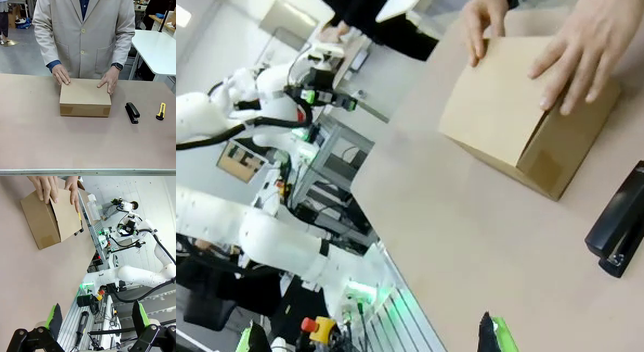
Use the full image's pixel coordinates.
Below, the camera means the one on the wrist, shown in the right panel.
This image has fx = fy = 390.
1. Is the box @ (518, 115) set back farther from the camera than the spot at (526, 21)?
no
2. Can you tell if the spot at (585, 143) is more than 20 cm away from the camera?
yes
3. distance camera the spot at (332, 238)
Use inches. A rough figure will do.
~105 in
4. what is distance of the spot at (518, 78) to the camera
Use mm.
~530 mm
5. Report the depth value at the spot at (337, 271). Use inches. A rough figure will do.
~38 in
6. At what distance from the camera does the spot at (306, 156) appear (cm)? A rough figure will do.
~241 cm
